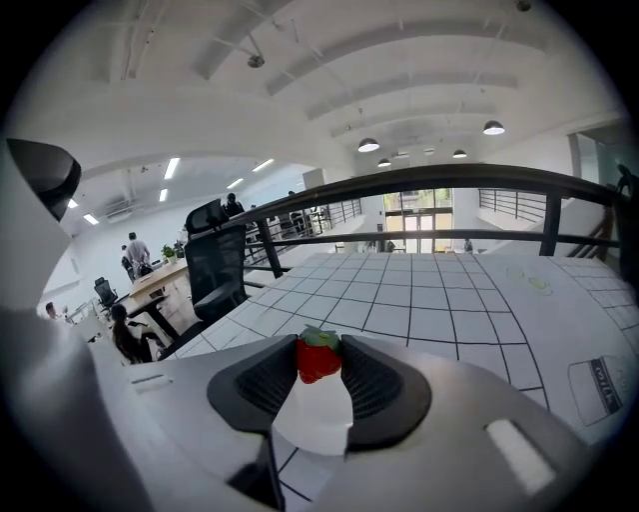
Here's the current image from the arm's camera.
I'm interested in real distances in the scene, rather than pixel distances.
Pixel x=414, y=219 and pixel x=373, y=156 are 3.0 metres apart.
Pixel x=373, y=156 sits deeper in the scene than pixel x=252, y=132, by 2.8 metres.
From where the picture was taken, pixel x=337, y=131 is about 4.2 metres away.
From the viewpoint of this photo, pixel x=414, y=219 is 5.6 metres away.
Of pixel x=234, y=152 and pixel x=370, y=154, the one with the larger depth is pixel x=370, y=154.
